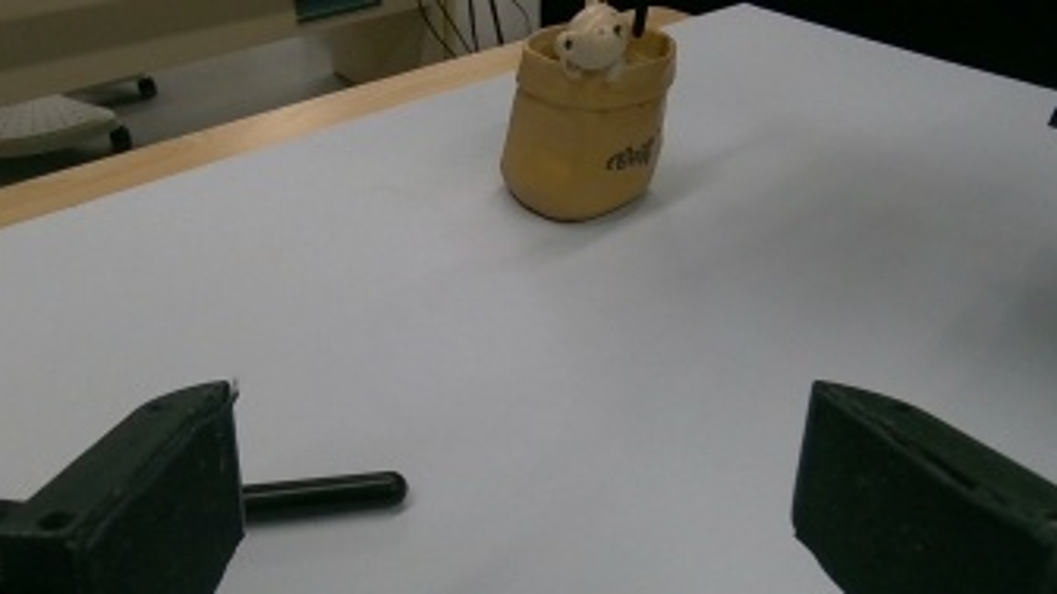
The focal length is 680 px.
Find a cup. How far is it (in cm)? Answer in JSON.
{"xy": [592, 121], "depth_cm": 31.9}
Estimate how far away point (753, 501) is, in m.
0.229
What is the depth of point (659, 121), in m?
0.340
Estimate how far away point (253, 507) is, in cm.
22.3
